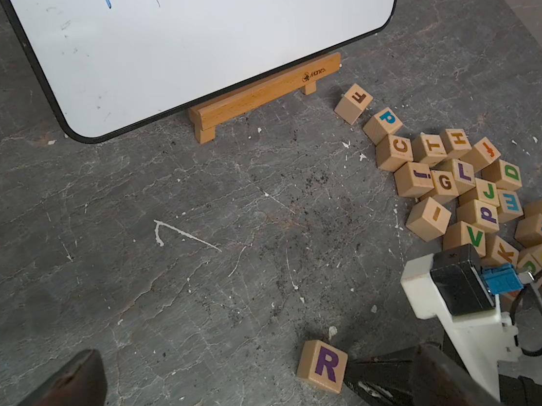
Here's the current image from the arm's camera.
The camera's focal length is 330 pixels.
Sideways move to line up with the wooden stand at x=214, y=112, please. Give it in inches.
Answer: 1.6 inches to the left
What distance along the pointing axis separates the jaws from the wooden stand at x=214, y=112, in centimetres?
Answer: 24.6 centimetres
